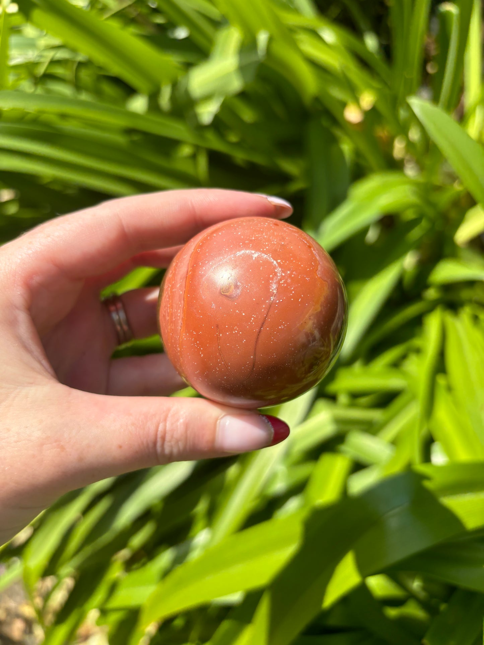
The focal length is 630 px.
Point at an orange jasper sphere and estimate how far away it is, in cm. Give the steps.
Pixel: (252, 311)
Endpoints: (241, 407), (262, 217)
Apparent size = sqrt((262 - 241)^2 + (407 - 217)^2) = 191 px
True size: about 6.0 cm
Distance from the camera = focal length * true size / apparent size = 630 * 6.0 / 191 = 19.8 cm
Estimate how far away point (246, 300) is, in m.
0.194
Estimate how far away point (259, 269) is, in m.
0.195
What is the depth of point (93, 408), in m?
0.209
